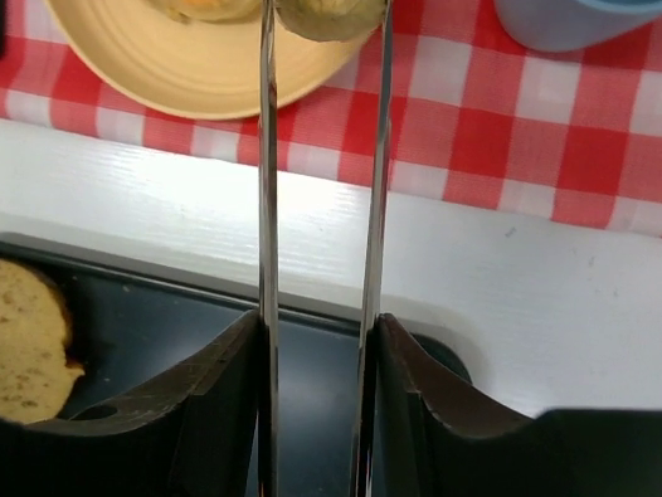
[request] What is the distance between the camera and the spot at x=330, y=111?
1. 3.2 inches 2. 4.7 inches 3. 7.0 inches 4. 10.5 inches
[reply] 4
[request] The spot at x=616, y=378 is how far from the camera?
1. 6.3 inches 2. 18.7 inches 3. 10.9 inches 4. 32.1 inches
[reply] 3
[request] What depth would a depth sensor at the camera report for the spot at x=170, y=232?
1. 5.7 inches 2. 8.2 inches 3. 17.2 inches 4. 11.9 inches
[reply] 4
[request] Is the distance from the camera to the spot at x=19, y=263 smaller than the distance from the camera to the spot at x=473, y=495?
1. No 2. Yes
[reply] 1
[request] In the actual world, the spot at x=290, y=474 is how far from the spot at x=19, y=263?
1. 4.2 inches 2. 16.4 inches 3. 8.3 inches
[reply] 3
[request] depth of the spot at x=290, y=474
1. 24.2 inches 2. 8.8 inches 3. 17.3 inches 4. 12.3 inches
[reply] 4
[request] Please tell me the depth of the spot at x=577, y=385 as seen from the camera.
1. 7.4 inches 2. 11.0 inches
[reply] 2
